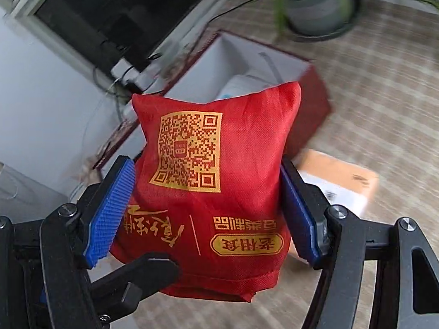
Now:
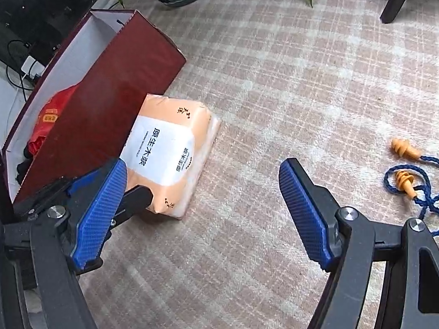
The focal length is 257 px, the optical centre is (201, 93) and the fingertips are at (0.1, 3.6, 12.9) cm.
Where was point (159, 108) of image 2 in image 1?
[331, 170]
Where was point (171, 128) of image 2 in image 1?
[350, 195]
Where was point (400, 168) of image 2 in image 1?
out of view
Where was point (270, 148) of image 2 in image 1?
[412, 212]
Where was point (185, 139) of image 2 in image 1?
[361, 206]
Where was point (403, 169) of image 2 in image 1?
out of view
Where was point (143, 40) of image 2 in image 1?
[310, 91]
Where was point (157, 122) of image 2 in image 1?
[330, 185]
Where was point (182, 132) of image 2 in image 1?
[360, 200]
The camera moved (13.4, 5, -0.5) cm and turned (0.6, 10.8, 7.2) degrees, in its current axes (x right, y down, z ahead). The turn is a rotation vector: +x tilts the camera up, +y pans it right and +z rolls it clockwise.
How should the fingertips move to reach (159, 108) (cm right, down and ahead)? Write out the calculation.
Same point in image 1: (331, 170)
Lens distortion: too large to triangulate
Estimated depth ≈ 25.1 cm
Right of the camera = (x − centre x) × depth / focal length = (159 − 201) × 25.1 / 257 = -4.1 cm
Down from the camera = (y − centre y) × depth / focal length = (108 − 93) × 25.1 / 257 = 1.5 cm
Offset = (right, down, depth) − fingertips = (-4.1, 1.5, 25.1) − (0.1, 3.6, 12.9) = (-4.2, -2.1, 12.2) cm
Between the fingers? no
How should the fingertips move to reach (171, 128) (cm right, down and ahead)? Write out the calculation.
Same point in image 1: (350, 195)
Lens distortion: too large to triangulate
Estimated depth ≈ 22.8 cm
Right of the camera = (x − centre x) × depth / focal length = (171 − 201) × 22.8 / 257 = -2.7 cm
Down from the camera = (y − centre y) × depth / focal length = (128 − 93) × 22.8 / 257 = 3.1 cm
Offset = (right, down, depth) − fingertips = (-2.7, 3.1, 22.8) − (0.1, 3.6, 12.9) = (-2.8, -0.5, 9.9) cm
Between the fingers? no
